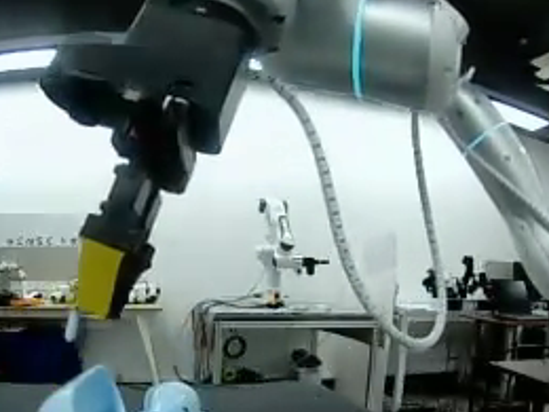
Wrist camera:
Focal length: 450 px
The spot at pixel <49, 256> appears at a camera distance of 2.80 m.
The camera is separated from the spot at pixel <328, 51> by 0.34 m.
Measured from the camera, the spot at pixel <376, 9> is 0.33 m away.
